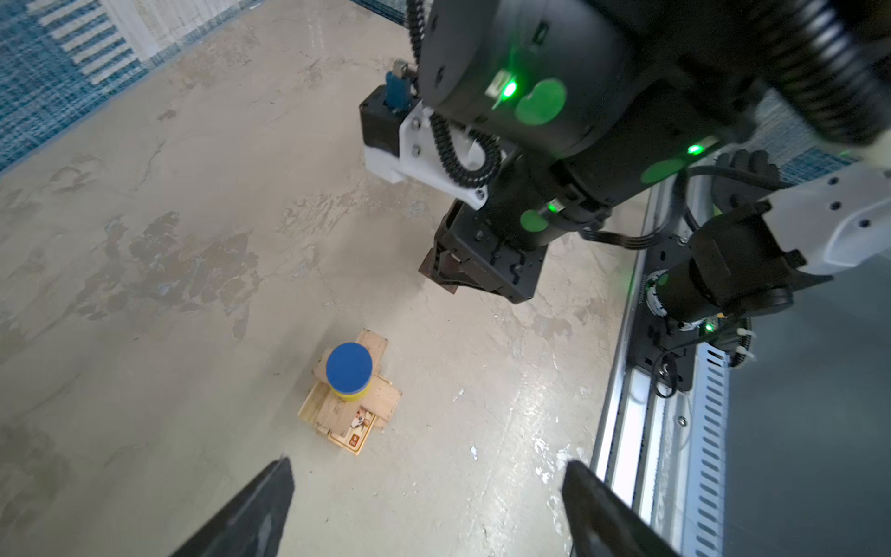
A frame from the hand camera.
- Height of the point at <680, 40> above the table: 291 millimeters
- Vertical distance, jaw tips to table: 229 millimeters
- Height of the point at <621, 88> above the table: 275 millimeters
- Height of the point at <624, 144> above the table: 252 millimeters
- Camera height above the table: 335 millimeters
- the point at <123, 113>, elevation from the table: 0 millimeters
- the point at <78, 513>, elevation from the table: 0 millimeters
